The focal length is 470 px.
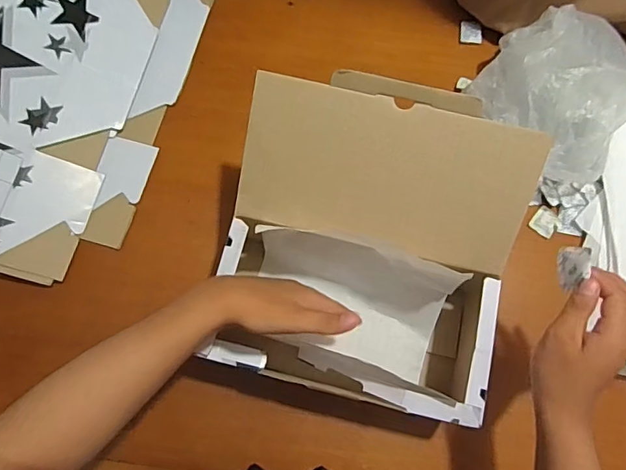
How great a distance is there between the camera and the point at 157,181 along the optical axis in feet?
1.940

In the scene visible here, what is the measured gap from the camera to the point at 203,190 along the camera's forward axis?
0.596 meters

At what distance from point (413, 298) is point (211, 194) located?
281 millimetres

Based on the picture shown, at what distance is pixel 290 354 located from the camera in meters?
0.525

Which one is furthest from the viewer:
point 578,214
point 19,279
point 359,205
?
point 578,214

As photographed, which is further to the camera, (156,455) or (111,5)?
(111,5)

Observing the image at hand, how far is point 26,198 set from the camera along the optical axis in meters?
0.548

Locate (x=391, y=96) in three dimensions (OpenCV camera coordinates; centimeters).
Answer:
(7.1, -12.6, 43.0)

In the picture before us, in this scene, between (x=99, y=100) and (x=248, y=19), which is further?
(x=248, y=19)

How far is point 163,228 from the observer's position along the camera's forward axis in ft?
1.901

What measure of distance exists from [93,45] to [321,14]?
1.022 ft

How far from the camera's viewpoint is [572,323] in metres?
0.384

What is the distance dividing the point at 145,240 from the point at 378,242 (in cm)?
29.1

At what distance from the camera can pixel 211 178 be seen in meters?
0.600

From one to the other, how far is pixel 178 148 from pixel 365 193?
0.277 metres

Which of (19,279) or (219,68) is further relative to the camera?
(219,68)

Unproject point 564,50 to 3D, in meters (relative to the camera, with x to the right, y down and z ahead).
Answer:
(0.270, -0.198, 0.516)

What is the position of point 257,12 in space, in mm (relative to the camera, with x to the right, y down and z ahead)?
(-79, -313, 655)

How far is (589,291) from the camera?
0.389 metres

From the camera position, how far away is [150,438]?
0.511 meters

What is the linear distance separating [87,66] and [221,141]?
0.195 m

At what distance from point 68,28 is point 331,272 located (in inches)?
17.74

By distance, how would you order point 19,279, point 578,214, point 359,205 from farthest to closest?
point 578,214 > point 19,279 > point 359,205
